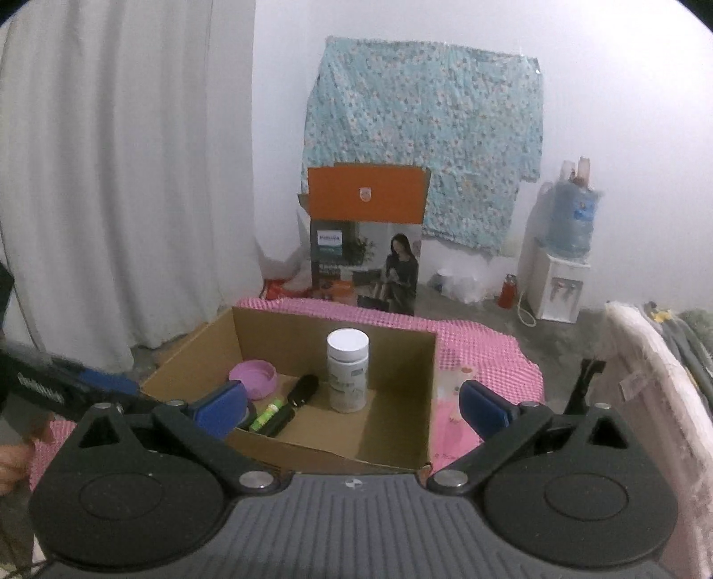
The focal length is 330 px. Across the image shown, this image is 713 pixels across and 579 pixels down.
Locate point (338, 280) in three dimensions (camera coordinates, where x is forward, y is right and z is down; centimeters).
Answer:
(130.2, -6.4, -9.1)

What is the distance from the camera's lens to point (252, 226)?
56.38 inches

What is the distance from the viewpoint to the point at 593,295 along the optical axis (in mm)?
1560

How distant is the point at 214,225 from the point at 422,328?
126.3 centimetres

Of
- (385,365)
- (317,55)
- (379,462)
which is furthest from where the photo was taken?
(317,55)

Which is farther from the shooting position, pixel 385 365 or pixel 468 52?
pixel 468 52

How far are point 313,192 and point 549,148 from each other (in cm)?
124.9

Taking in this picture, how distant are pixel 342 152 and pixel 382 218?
77.6cm

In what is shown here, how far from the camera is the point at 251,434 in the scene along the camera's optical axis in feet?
0.822

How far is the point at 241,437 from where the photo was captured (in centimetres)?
25.6

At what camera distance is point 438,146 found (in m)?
1.555

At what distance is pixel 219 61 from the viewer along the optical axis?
3.605ft

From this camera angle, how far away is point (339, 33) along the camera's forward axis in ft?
4.574

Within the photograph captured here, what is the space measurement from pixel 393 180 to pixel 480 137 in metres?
0.769

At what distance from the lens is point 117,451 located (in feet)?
0.177

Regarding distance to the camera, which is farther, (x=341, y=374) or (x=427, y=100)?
(x=427, y=100)

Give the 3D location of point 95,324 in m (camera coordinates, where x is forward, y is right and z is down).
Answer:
(0.968, -0.978, 0.075)

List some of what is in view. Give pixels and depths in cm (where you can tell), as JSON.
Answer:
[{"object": "water dispenser", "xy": [557, 276]}, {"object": "white bottle", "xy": [348, 374], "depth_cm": 38.7}, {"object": "white curtain", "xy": [125, 178], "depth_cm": 94.3}, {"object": "box", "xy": [424, 401]}, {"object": "printed carton", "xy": [366, 241], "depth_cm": 121.1}]
